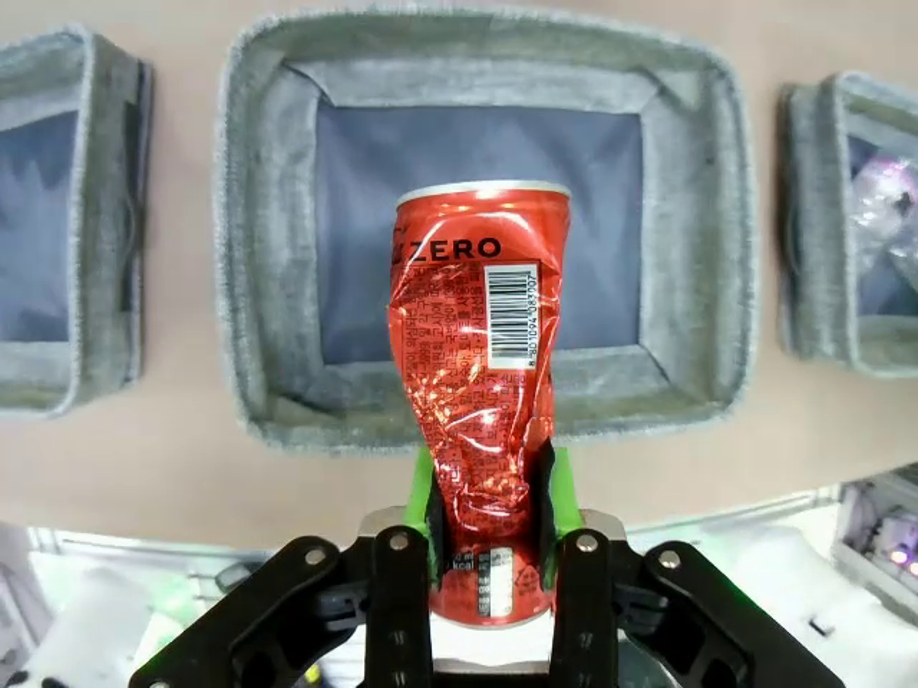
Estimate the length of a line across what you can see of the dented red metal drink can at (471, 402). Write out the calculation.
Physical size ~ 3.8 cm
Edges: (410, 400), (553, 405)
Size in the image = sqrt((553 - 410)**2 + (405 - 400)**2) = 143 px
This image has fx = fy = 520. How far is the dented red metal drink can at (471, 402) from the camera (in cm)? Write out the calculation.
Distance from the camera = focal length * physical size / size in the image = 520 * 3.8 / 143 = 13.8 cm
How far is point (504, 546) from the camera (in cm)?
13.4
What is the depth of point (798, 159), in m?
0.308
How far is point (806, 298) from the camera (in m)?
0.316
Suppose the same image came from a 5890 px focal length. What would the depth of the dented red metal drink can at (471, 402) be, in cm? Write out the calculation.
Distance from the camera = focal length * physical size / size in the image = 5890 * 3.8 / 143 = 156.5 cm
